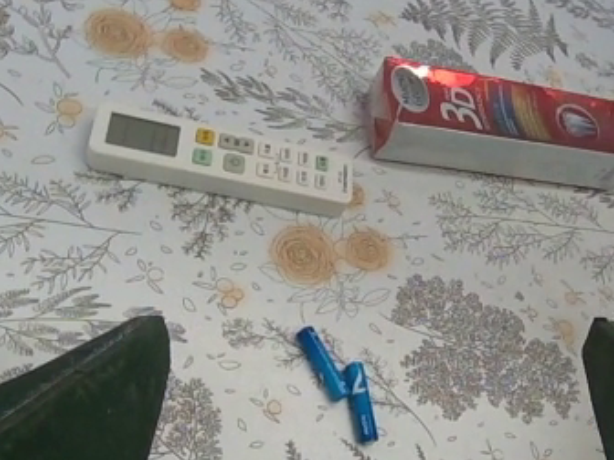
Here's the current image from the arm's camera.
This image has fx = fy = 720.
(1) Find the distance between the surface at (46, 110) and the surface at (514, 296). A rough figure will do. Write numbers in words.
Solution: thirty centimetres
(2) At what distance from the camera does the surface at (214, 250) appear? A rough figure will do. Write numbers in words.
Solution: forty-one centimetres
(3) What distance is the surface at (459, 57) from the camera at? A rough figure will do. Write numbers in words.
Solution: fifty-five centimetres
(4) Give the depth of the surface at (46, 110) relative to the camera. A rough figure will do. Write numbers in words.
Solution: forty-two centimetres
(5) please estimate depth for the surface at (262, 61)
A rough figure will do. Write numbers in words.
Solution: forty-eight centimetres
